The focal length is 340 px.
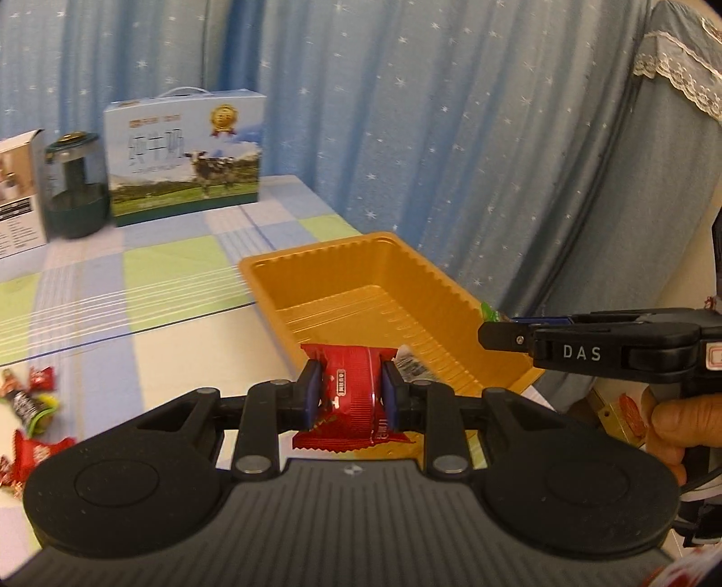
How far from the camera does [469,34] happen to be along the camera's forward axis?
670 millimetres

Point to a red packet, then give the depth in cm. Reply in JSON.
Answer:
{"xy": [352, 398], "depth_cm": 13.1}

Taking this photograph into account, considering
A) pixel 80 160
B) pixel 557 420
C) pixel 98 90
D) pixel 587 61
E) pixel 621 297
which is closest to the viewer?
pixel 557 420

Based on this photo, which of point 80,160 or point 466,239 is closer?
point 80,160

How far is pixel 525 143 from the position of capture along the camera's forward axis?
0.872 metres

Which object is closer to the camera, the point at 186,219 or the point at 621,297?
the point at 186,219

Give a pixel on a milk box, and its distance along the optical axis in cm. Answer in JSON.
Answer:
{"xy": [185, 154], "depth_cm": 47.5}

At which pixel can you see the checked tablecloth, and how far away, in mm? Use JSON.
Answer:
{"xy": [172, 267], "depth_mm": 412}

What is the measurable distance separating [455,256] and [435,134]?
17.79 inches

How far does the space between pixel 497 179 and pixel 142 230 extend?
970 mm

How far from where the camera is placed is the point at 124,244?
434mm

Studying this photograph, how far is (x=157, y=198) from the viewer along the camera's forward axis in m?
0.486

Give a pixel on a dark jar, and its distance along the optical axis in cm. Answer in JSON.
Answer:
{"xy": [75, 185], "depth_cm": 39.5}

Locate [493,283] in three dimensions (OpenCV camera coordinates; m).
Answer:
(0.500, -0.011, 1.129)

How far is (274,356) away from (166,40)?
2.076 feet

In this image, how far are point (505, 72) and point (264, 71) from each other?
25.98 inches

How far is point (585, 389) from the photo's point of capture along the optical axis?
1.081 metres

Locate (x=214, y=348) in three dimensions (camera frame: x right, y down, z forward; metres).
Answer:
(-0.143, 0.064, 0.326)

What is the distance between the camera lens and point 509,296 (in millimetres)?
1336

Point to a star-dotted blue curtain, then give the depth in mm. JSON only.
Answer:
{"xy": [451, 113], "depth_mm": 831}

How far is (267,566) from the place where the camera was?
0.117 ft

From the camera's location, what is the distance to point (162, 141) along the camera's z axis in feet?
1.443
